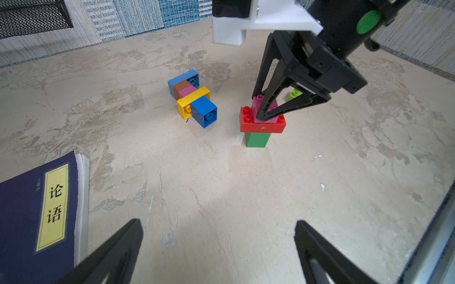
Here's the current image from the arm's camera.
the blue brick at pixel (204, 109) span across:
49 millimetres
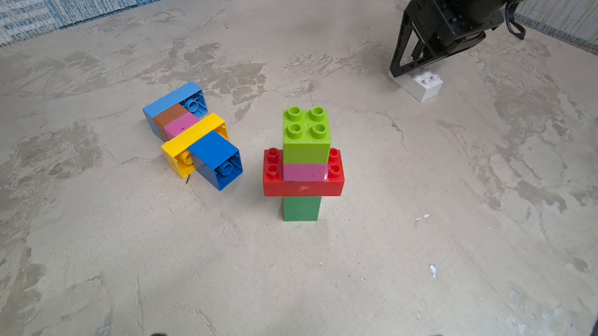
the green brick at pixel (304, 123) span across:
30 millimetres
